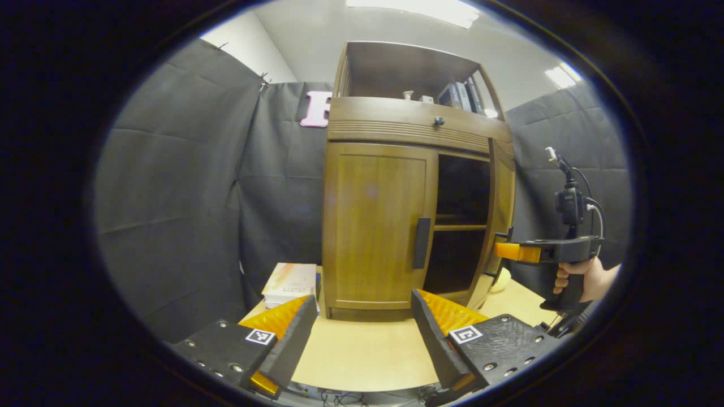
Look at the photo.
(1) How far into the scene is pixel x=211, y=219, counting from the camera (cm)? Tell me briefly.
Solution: The distance between the lens and pixel x=211, y=219 is 62.3 centimetres.
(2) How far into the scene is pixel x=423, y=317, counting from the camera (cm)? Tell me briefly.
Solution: The distance between the lens and pixel x=423, y=317 is 10.0 centimetres.
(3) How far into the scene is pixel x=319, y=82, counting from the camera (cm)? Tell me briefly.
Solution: The distance between the lens and pixel x=319, y=82 is 95.7 centimetres.
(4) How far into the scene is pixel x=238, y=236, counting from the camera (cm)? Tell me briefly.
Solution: The distance between the lens and pixel x=238, y=236 is 83.8 centimetres.
